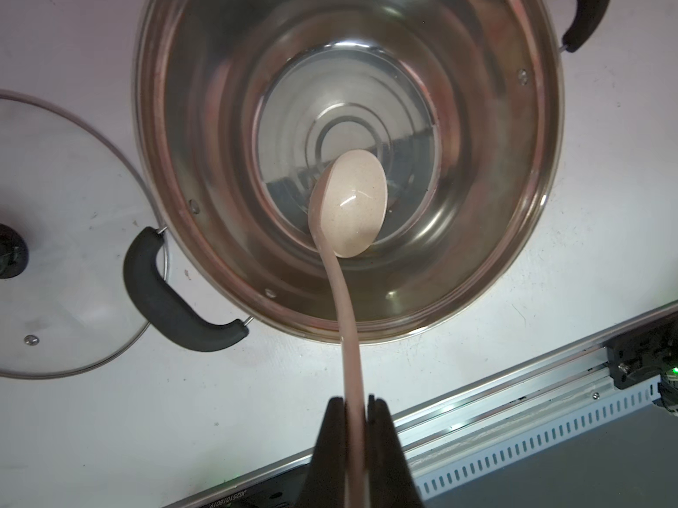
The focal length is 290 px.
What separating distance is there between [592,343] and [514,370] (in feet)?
0.35

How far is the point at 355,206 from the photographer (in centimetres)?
26.9

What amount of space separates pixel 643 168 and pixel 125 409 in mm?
638

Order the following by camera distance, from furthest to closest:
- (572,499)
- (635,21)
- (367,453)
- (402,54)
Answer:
(572,499) → (635,21) → (402,54) → (367,453)

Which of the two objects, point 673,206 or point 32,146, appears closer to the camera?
point 32,146

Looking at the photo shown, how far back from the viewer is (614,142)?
30.2cm

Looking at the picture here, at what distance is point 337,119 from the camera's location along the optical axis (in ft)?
0.93

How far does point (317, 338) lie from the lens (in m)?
0.20

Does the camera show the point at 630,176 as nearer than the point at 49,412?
Yes

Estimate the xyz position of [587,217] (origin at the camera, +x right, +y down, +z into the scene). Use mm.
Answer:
(290, -40, 318)

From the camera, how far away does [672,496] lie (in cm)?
41.3

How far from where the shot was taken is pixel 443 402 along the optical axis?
1.168 ft

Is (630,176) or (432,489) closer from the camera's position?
(630,176)

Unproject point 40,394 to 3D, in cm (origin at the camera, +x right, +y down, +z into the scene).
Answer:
(-30.8, 13.6, 32.9)

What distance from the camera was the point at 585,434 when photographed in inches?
14.96

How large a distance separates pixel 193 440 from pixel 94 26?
1.301 ft

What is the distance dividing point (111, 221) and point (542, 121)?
371 millimetres

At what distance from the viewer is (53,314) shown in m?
0.31

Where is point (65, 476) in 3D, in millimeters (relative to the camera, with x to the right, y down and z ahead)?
(-305, 233, 354)

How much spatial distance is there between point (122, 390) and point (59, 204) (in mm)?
190

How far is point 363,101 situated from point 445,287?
7.15 inches

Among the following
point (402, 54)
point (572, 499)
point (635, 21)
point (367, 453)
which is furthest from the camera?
point (572, 499)

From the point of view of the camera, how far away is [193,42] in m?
0.19
